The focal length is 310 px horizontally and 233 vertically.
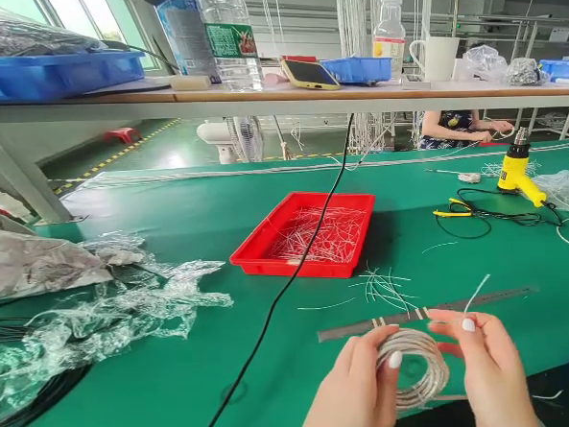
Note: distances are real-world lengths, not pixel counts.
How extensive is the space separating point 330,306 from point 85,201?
0.931m

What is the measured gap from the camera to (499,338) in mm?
231

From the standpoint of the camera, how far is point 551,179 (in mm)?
866

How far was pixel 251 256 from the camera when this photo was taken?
0.727 meters

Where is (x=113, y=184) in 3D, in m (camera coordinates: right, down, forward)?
(-0.551, -0.139, 1.334)

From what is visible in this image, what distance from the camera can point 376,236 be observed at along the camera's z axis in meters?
0.775

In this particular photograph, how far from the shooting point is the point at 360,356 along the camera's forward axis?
10.06 inches

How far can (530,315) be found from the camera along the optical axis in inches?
17.52

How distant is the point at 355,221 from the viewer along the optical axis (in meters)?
0.829

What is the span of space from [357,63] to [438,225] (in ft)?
1.749

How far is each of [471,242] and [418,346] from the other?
518 millimetres

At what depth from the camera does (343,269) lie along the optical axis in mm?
650

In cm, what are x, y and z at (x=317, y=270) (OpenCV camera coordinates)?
(6.7, 15.2, 65.2)

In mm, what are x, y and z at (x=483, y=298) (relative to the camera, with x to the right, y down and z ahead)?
(361, 218, 506)

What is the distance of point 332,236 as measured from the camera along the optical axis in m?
0.783
